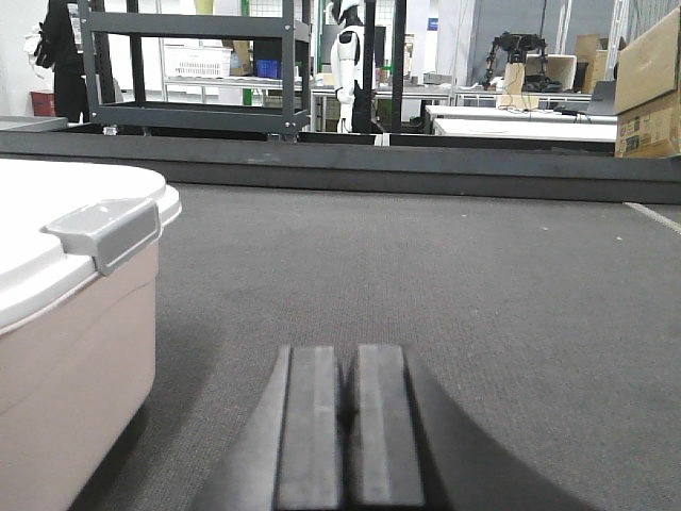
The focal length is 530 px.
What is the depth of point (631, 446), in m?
0.338
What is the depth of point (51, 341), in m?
0.223
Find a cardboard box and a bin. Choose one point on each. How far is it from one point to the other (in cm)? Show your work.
Cardboard box: at (649, 82), depth ≈ 97.2 cm
Bin: at (81, 224), depth ≈ 23.6 cm
Offset across the image ≈ 73.1 cm
Depth offset = 97.2 − 23.6 = 73.6 cm
Distance = √(offset across the image² + depth offset²) = √(73.1² + 73.6²) = 103.7 cm
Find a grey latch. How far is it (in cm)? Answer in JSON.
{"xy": [108, 231], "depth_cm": 23.8}
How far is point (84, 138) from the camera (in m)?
0.932
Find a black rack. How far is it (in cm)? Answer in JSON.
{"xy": [287, 119], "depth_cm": 154.2}
